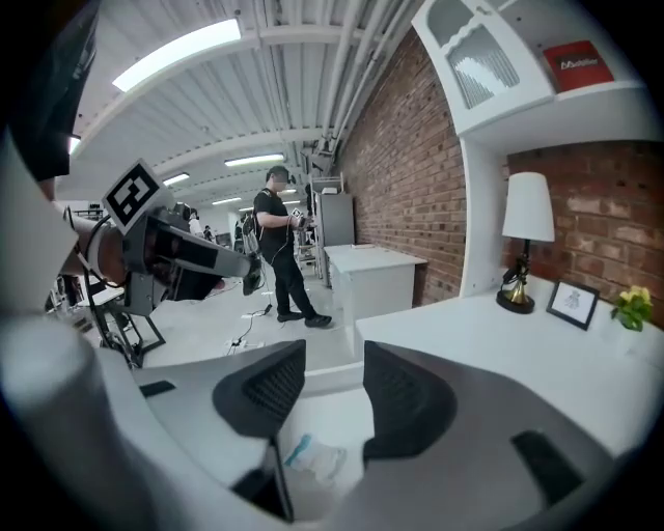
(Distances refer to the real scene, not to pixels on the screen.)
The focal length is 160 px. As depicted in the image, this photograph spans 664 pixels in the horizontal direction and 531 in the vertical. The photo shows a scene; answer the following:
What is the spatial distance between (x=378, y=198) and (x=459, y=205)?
1064mm

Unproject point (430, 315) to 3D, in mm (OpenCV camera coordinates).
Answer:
(251, 134, 367)

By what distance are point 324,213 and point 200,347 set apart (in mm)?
2401

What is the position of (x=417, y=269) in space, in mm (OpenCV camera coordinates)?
(631, 32, 1113)

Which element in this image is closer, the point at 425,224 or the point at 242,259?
the point at 242,259

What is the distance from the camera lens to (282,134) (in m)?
2.395

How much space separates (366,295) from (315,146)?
363.7 cm

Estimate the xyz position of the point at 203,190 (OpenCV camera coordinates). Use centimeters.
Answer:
(-452.2, -258.6, 419.7)

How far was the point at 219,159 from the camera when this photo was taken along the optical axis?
2863 millimetres

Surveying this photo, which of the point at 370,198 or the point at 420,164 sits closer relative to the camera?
the point at 420,164

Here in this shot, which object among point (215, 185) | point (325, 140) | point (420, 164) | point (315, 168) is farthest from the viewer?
point (215, 185)

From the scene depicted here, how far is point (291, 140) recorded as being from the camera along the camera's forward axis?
2520 millimetres

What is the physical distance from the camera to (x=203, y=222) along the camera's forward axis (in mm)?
4461

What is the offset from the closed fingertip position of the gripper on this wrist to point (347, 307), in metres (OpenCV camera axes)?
(0.104, 0.279, 1.089)

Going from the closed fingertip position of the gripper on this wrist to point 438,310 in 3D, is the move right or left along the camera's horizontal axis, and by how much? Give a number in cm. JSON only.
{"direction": "right", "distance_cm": 29.7}

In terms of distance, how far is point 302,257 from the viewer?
3.596m

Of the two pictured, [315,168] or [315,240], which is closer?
[315,240]

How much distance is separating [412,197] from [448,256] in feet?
1.747

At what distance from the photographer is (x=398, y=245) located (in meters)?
1.352

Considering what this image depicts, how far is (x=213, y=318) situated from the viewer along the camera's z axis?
1.841m

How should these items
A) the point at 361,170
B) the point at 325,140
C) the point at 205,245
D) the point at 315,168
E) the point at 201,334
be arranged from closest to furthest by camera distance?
1. the point at 205,245
2. the point at 201,334
3. the point at 361,170
4. the point at 325,140
5. the point at 315,168

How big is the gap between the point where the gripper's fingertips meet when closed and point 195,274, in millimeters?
174

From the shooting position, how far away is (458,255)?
28.76 inches

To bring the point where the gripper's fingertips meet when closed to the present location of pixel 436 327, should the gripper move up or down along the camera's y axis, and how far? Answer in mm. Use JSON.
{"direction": "down", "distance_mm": 94}

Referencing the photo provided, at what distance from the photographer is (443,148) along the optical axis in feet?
2.175

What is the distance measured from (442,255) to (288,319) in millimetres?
1704

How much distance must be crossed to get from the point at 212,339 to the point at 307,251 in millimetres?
2739
